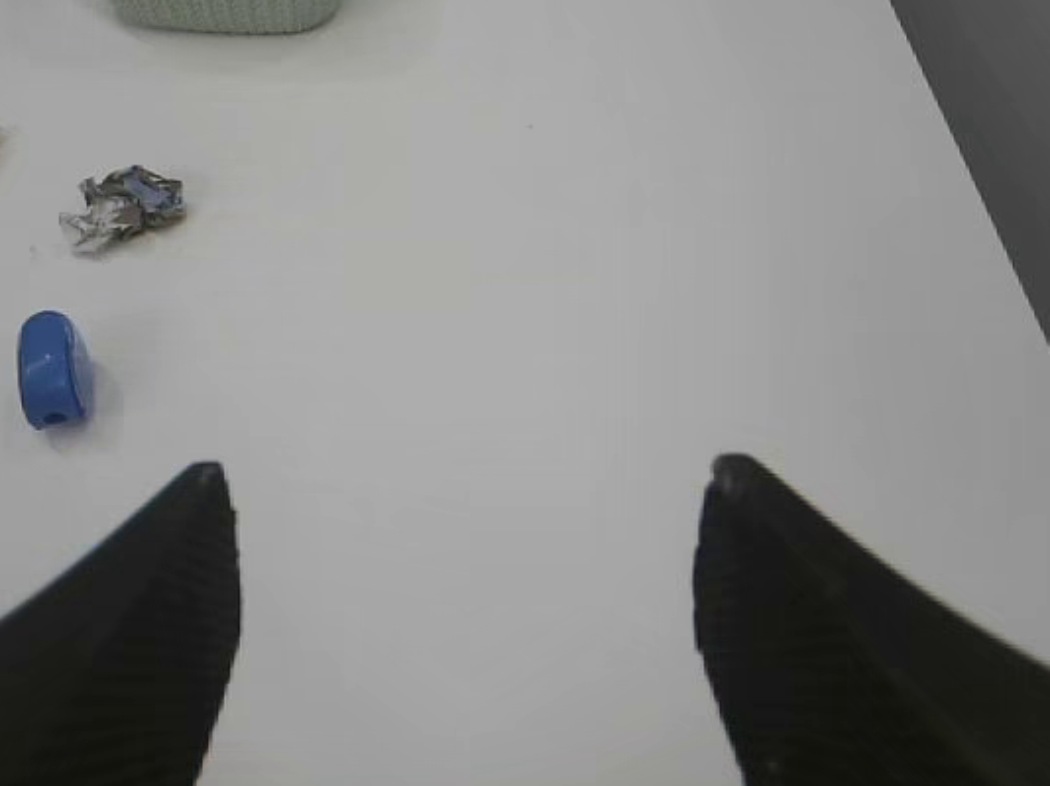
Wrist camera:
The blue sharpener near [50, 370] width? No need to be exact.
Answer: 28 millimeters
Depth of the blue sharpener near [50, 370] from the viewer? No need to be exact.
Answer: 348 millimeters
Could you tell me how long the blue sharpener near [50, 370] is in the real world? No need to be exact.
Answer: 43 millimeters
